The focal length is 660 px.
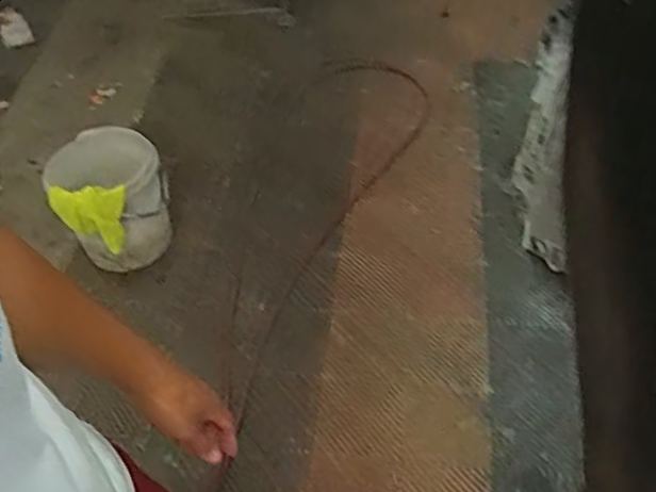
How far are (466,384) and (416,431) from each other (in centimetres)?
17.4

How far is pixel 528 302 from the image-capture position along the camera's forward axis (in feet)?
5.717

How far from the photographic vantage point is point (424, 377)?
164.4 cm

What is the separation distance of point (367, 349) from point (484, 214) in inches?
22.05

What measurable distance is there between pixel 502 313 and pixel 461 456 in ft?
1.343

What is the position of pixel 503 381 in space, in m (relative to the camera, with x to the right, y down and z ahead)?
(0.432, 0.335, 1.622)

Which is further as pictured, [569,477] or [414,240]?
[414,240]

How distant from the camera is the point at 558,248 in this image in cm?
177.0

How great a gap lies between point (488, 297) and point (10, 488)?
156.1cm

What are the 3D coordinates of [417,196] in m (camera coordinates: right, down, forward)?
(0.275, -0.151, 2.012)

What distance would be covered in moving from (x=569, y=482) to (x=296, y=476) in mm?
597

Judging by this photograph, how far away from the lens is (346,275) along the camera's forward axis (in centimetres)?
186.4

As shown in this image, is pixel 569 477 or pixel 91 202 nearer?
pixel 569 477

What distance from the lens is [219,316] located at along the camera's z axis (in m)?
1.816

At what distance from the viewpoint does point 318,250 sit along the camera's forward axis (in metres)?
1.947

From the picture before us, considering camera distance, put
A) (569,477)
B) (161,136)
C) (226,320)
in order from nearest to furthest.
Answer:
(569,477) < (226,320) < (161,136)

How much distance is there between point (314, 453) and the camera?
152.7cm

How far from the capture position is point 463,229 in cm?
192.0

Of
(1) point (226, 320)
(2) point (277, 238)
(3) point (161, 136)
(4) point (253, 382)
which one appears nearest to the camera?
(4) point (253, 382)

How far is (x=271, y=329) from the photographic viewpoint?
176.7 centimetres

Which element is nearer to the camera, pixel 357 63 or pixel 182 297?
pixel 182 297

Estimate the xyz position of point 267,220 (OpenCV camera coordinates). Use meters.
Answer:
(-0.189, -0.079, 2.066)

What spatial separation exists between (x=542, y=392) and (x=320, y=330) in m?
0.577
